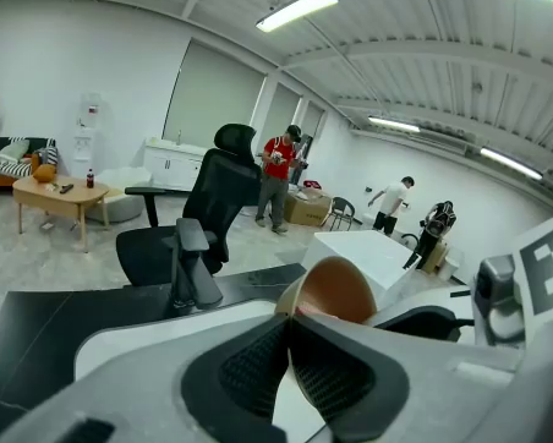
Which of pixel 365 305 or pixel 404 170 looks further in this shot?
pixel 404 170

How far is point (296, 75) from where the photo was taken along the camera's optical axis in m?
3.14

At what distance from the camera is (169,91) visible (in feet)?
7.47

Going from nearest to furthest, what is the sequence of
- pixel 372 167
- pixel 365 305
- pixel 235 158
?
pixel 365 305
pixel 235 158
pixel 372 167

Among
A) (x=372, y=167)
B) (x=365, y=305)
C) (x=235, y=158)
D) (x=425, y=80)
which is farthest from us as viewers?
(x=372, y=167)

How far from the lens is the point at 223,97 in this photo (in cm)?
288.9

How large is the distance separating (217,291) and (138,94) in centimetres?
323.5

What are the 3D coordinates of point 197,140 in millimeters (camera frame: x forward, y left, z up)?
(2980, 1395, 1422)

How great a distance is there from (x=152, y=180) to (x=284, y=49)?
307.1cm

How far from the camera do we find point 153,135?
2.44 metres

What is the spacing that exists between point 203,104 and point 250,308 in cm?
341.9

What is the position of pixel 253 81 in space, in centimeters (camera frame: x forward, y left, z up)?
(304.6, 46.7, 268.8)

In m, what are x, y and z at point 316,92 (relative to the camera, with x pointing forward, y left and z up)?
(3.609, -0.863, 2.926)

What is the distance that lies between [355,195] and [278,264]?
3908 millimetres

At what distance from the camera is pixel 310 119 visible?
4.22 meters

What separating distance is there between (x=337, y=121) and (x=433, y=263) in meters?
4.23

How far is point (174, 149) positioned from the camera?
7.778ft

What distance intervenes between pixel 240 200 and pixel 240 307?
0.64 m

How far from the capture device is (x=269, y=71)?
303.6 centimetres

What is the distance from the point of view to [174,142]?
2714 mm

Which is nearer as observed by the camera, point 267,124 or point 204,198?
point 204,198

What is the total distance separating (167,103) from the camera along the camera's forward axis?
234.9cm

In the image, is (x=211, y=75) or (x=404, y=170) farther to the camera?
(x=404, y=170)
